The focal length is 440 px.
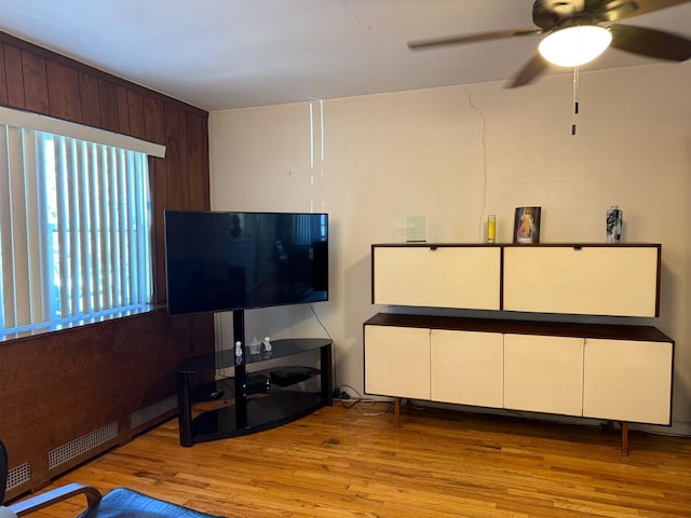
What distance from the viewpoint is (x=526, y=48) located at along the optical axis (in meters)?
2.64

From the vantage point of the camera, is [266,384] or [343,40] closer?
[343,40]

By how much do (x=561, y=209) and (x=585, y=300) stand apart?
72 centimetres

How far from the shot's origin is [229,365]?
9.95 feet

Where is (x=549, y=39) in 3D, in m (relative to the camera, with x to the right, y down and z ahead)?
(0.78, -0.85, 1.69)

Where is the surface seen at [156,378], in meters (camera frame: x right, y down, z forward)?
(-1.41, 0.89, 3.27)

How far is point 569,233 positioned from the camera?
3.13 metres

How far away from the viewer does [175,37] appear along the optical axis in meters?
2.45

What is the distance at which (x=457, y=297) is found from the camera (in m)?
3.04

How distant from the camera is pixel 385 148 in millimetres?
3533

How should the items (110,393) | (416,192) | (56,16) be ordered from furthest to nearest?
(416,192)
(110,393)
(56,16)

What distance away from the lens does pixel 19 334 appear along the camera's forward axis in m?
2.41

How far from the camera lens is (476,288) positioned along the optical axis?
118 inches

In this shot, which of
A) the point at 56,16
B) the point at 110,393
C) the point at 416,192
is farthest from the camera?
the point at 416,192

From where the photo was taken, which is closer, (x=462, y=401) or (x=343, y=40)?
(x=343, y=40)

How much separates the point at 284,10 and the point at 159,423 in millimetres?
2914

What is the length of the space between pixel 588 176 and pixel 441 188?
3.35ft

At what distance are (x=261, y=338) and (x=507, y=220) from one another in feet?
7.56

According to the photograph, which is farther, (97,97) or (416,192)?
(416,192)

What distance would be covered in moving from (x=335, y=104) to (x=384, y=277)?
5.02ft

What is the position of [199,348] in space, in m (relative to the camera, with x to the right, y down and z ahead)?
(-1.25, 0.76, 3.76)

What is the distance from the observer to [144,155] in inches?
130

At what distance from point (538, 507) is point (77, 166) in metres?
3.31
